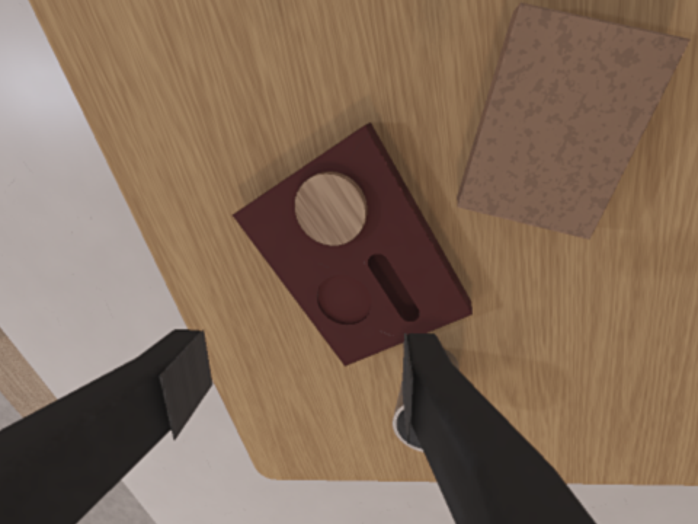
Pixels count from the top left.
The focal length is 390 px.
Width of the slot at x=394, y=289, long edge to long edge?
About 0.5 inches
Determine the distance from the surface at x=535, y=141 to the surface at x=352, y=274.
About 4.6 inches
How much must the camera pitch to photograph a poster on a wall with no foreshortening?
About 63°
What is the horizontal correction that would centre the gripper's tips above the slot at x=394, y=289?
About 1.3 inches
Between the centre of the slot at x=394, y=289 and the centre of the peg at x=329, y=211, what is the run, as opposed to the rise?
About 2.3 inches
